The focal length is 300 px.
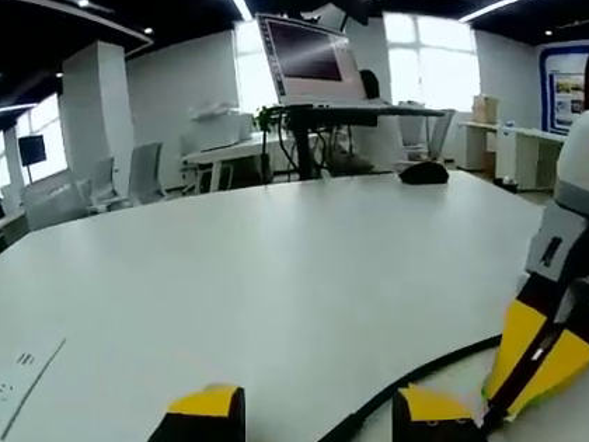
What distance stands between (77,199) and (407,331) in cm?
230.4

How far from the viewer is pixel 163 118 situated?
14.095 feet

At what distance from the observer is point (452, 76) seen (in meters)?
3.92

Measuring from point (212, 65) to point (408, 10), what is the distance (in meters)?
3.24

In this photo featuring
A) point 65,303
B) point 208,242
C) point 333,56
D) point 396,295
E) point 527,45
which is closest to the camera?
point 396,295

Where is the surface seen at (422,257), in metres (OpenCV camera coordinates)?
(0.119, 0.032, 0.255)

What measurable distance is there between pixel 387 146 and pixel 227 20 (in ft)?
12.05

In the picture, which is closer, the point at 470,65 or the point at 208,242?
the point at 208,242

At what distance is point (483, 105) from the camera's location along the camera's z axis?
3.45 meters

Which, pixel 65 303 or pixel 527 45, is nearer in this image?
pixel 65 303

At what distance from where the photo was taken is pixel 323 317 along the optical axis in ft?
0.64

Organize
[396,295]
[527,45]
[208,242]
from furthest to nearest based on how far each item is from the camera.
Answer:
[527,45]
[208,242]
[396,295]

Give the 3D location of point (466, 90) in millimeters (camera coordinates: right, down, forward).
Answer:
(2770, -2239, 3958)

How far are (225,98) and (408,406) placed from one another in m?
4.75

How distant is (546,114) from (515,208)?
5658mm

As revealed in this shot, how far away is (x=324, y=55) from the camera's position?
2.319ft

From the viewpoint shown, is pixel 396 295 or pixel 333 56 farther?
pixel 333 56

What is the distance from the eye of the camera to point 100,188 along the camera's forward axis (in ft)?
8.88

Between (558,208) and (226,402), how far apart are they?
0.693ft

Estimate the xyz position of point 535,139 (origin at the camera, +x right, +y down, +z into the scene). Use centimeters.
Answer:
(293.7, -110.8, 267.5)

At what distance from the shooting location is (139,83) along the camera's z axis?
410.9 centimetres

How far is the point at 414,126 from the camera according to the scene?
9.667ft

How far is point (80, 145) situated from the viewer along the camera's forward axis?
3277 millimetres
